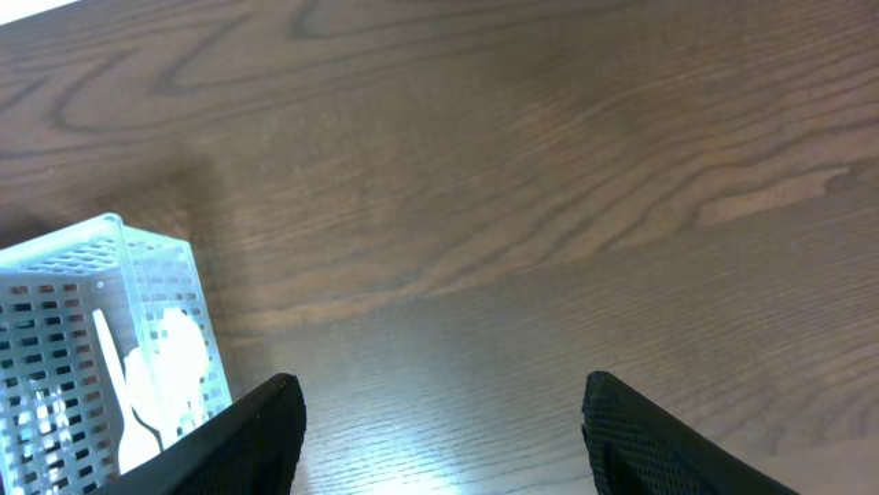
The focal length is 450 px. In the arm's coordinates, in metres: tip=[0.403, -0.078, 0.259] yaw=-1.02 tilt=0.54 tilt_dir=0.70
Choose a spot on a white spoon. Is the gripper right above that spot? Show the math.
White spoon: pixel (139, 444)
Spot straight below the gripper: (466, 324)
Error right in the image ≈ -0.274 m
Error up in the image ≈ -0.103 m
Image right, in the arm's axes = (cos(yaw), sin(yaw)) = (cos(-1.02), sin(-1.02)) = (0.523, -0.852)
Image up, in the arm's axes = (-sin(yaw), cos(yaw)) = (0.852, 0.523)
Move = error right × image right + error up × image up = -0.274 × (0.523, -0.852) + (-0.103) × (0.852, 0.523) = (-0.231, 0.180) m
Target = tip + move = (0.403, -0.078) + (-0.231, 0.180) = (0.172, 0.102) m
Length of the move = √((-0.231)² + 0.180²) = 0.293 m
Lined up (within 0.02 m)? 0.293 ≥ 0.02, so no
